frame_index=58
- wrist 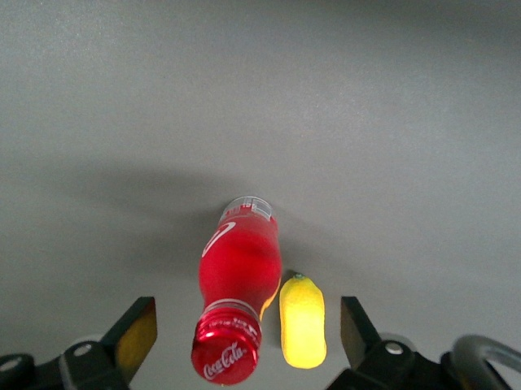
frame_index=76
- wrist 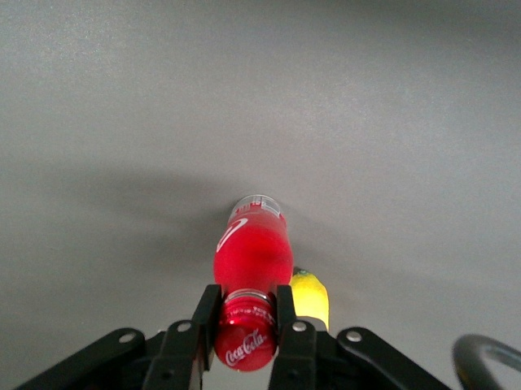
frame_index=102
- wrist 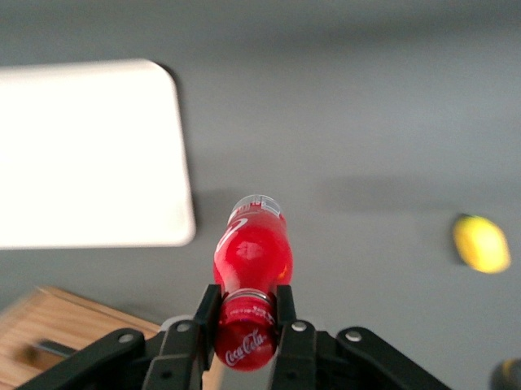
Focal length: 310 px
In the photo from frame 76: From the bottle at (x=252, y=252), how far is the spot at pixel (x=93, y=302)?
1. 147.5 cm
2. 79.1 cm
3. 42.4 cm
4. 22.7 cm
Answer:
4. 22.7 cm
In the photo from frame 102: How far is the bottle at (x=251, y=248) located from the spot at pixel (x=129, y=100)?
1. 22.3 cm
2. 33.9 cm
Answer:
2. 33.9 cm
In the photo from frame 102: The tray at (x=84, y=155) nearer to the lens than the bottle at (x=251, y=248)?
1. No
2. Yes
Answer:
1. No
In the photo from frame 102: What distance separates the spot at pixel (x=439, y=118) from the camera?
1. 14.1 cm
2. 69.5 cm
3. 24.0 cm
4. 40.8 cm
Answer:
4. 40.8 cm
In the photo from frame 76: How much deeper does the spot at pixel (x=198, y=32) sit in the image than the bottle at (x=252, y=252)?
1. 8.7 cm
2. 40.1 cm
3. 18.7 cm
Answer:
1. 8.7 cm
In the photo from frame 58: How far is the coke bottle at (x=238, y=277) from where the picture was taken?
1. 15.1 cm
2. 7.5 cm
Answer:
1. 15.1 cm
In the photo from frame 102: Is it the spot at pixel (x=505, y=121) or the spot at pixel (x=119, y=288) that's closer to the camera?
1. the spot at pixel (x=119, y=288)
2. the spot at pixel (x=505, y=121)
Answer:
2. the spot at pixel (x=505, y=121)
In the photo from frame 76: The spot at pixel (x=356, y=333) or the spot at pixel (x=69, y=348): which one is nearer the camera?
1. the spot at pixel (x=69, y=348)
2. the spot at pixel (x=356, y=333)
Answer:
2. the spot at pixel (x=356, y=333)
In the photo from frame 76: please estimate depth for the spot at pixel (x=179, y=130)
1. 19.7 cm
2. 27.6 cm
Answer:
2. 27.6 cm
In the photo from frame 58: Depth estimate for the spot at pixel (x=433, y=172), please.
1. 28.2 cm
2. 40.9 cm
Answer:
1. 28.2 cm
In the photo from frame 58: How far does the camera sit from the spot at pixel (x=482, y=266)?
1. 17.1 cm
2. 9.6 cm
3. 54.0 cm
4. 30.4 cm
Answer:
4. 30.4 cm
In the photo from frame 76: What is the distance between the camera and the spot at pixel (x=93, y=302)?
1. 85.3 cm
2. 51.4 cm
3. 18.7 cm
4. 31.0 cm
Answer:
4. 31.0 cm
